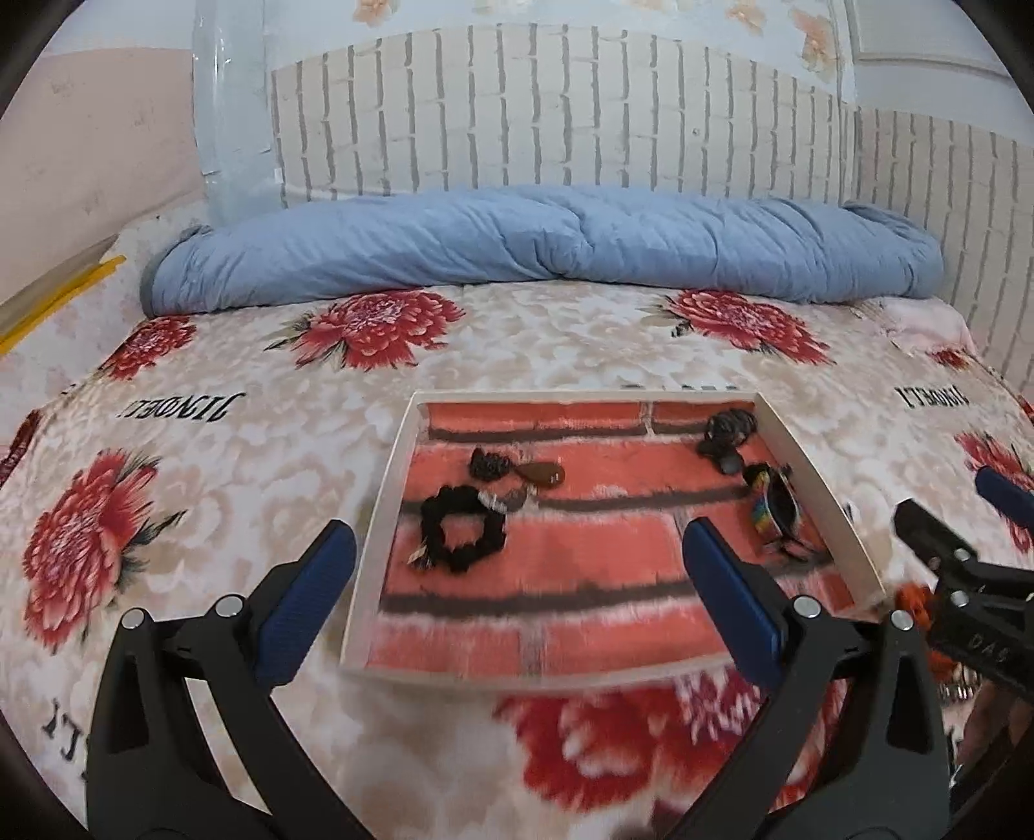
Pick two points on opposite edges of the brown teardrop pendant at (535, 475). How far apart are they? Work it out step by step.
Real size ≈ 3.4 cm
Endpoints: (519, 475), (564, 475)
Apparent size = 564 - 519 = 45 px
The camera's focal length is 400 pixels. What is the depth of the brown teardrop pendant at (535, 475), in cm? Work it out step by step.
Depth = focal length × real size / apparent size = 400 × 3.4 / 45 = 30.2 cm
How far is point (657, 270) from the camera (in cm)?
63.2
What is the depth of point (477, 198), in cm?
67.5
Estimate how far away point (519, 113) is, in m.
0.81
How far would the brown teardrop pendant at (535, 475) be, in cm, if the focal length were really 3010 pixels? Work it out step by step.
Depth = focal length × real size / apparent size = 3010 × 3.4 / 45 = 227.4 cm
